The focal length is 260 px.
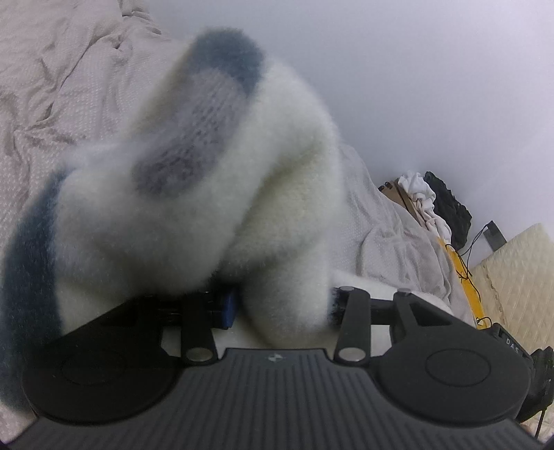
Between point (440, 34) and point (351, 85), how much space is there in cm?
51.4

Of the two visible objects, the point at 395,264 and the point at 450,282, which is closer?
the point at 395,264

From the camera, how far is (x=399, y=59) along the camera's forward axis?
2.792 feet

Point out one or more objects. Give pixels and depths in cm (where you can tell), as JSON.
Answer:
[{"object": "white wall", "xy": [432, 86], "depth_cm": 88.4}, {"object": "wrinkled bedsheet", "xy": [69, 86]}, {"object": "fluffy sweater", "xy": [214, 194]}]

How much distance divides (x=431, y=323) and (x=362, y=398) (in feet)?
0.157

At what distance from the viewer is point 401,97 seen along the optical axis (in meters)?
0.955

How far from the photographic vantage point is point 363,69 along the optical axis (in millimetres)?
912

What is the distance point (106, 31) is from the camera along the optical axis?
298 mm

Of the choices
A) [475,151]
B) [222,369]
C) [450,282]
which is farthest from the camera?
[475,151]

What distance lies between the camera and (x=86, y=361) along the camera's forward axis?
4.6 cm

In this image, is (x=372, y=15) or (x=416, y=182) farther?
(x=416, y=182)

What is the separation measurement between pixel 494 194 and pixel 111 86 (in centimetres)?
166.6

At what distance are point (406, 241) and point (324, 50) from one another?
0.812 metres

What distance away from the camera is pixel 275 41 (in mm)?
888

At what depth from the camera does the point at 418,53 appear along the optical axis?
0.811 meters

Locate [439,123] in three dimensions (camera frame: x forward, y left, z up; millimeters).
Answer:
(983, -774, 455)

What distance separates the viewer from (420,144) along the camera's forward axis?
1.066 m

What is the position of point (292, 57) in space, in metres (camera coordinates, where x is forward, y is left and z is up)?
(0.926, -0.068, 0.679)
